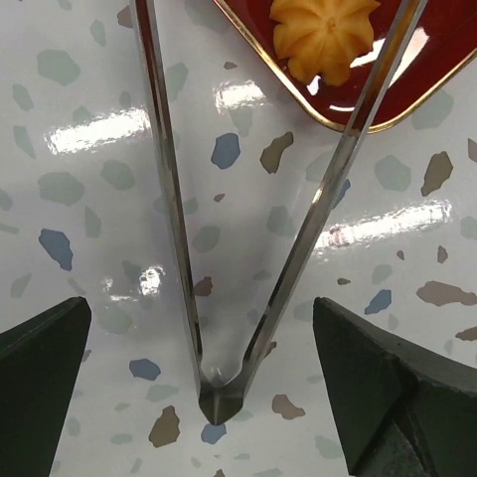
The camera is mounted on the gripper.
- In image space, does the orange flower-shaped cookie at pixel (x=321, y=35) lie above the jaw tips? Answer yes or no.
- Yes.
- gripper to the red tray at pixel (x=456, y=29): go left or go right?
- My answer: right.
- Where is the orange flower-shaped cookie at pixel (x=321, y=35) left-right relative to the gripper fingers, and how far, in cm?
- 4.7cm right, approximately.
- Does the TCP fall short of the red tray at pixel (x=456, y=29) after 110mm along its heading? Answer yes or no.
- No
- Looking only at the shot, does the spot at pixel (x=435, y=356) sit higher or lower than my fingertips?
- The spot at pixel (x=435, y=356) is lower in the shot.
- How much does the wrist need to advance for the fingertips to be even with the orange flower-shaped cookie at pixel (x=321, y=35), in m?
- 0.074m forward.
